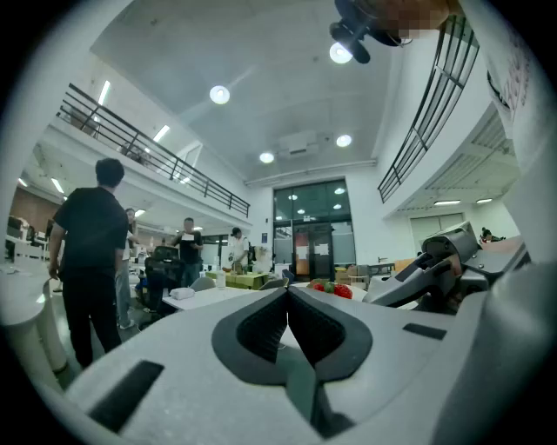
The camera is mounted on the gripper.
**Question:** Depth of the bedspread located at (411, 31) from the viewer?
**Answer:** not visible

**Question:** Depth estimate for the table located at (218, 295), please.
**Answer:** 0.98 metres

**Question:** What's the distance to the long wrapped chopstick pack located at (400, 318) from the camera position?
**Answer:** long wrapped chopstick pack not visible

